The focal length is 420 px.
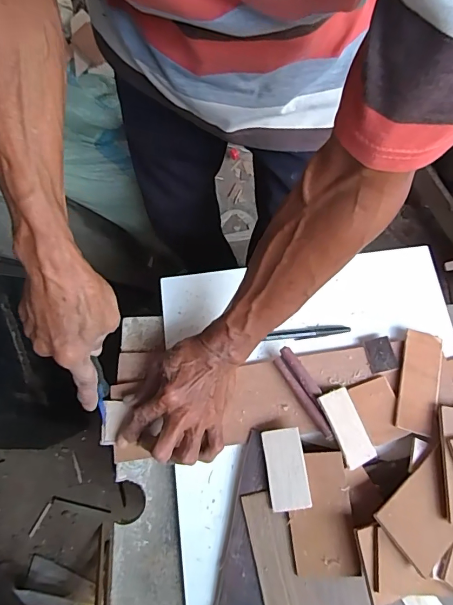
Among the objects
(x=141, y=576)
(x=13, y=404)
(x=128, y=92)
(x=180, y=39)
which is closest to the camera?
(x=180, y=39)

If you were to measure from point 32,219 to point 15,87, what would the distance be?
9.0 centimetres

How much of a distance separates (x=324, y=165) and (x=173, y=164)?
1.259ft

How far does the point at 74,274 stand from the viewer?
1.113 ft

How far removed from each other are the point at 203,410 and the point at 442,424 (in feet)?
0.810

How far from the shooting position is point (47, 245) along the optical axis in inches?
12.74

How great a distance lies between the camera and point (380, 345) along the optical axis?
0.481m

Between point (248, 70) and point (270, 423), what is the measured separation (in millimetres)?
360

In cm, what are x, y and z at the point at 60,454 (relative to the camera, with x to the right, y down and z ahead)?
(-38.9, 35.6, 99.0)

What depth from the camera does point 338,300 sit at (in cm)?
50.9

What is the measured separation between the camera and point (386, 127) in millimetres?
232

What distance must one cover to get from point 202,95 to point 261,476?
407mm

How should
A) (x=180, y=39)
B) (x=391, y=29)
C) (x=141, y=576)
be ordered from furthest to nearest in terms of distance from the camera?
(x=141, y=576), (x=180, y=39), (x=391, y=29)

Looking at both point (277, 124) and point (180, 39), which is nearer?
point (180, 39)

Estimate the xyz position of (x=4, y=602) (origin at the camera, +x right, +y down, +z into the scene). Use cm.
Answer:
(-45.3, 61.0, 85.9)

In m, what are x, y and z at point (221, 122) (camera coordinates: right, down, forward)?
(-0.006, -0.207, 0.485)

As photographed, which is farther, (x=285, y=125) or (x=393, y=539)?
(x=285, y=125)

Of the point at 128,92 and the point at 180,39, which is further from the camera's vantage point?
the point at 128,92

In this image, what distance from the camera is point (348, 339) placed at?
1.609 ft

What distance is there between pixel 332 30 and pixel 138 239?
83.8 cm

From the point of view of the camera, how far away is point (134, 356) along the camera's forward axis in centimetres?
50.2

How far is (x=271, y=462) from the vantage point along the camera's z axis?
432mm

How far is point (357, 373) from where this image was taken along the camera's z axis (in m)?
0.471
